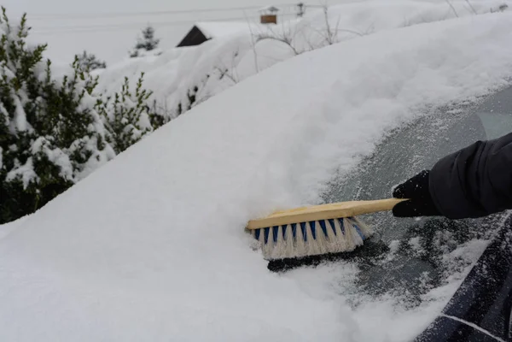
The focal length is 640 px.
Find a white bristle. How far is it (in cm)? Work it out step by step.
Location: (312, 244)
Endpoints: (261, 246), (372, 231)
Size in the image = √((372 − 261)² + (246 − 231)²) = 112 px
Actual size ≈ 19.0 cm
Distance from the camera = focal length × actual size / size in the image = 640 × 19.0 / 112 = 108.6 cm
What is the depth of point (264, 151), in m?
1.246
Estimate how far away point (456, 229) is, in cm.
99.7
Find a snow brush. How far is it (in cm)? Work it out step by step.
Location: (316, 229)
Endpoints: (258, 239), (404, 200)
Size in the image = √((404 − 258)² + (239 − 200)²) = 151 px
Actual size ≈ 26.2 cm
Distance from the camera = focal length × actual size / size in the image = 640 × 26.2 / 151 = 111.0 cm
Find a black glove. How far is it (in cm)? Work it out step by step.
Location: (416, 197)
Endpoints: (411, 216), (420, 172)
Size in the image = √((420 − 411)² + (216 − 172)²) = 45 px
Actual size ≈ 7.3 cm
Distance from the camera = focal length × actual size / size in the image = 640 × 7.3 / 45 = 103.8 cm
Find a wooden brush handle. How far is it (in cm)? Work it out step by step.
Location: (323, 212)
Endpoints: (247, 226), (405, 200)
Size in the image = √((405 − 247)² + (226 − 200)²) = 160 px
Actual size ≈ 27.9 cm
Distance from the camera = focal length × actual size / size in the image = 640 × 27.9 / 160 = 111.6 cm
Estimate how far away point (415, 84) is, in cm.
133.5
